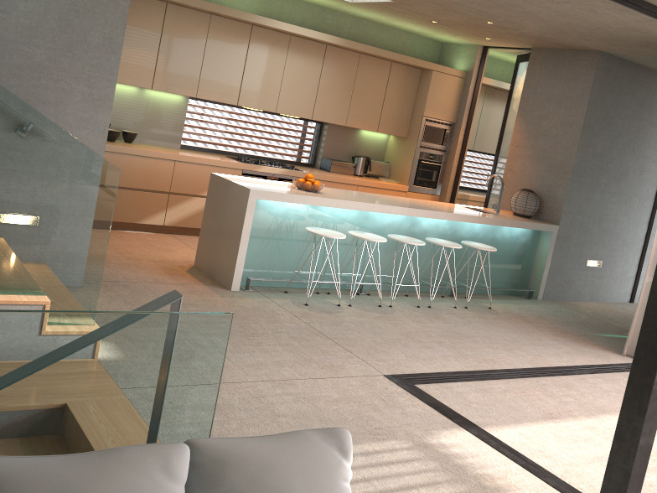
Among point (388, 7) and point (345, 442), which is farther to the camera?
point (388, 7)

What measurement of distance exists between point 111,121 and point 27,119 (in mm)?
4364

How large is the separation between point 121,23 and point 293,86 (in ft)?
12.1

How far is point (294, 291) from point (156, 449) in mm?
5188

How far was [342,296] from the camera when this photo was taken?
704 cm

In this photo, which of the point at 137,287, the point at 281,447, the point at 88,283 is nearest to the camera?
the point at 281,447

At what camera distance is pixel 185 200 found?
8199 millimetres

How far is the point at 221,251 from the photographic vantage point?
662 centimetres

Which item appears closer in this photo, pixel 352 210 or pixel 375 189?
pixel 352 210

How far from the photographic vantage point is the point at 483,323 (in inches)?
281

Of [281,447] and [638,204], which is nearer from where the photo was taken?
[281,447]

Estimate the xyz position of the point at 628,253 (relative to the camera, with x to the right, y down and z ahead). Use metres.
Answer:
(3.85, 0.09, 9.57)

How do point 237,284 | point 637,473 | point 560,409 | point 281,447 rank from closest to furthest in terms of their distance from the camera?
point 281,447
point 637,473
point 560,409
point 237,284

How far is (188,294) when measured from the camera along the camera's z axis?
6.05 m

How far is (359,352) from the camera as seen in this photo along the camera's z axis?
18.0ft

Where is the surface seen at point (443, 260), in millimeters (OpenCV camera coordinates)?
(1235, 144, 7998)

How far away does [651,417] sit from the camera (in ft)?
11.3

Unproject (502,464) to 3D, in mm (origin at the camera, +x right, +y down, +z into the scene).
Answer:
(937, 1167, 4120)

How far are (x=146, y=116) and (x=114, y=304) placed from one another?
3510 mm

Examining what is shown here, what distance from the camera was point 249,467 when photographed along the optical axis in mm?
1787

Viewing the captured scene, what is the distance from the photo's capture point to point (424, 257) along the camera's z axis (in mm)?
7830

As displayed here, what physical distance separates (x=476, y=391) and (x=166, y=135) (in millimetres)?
4940

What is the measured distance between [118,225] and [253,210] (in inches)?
88.4
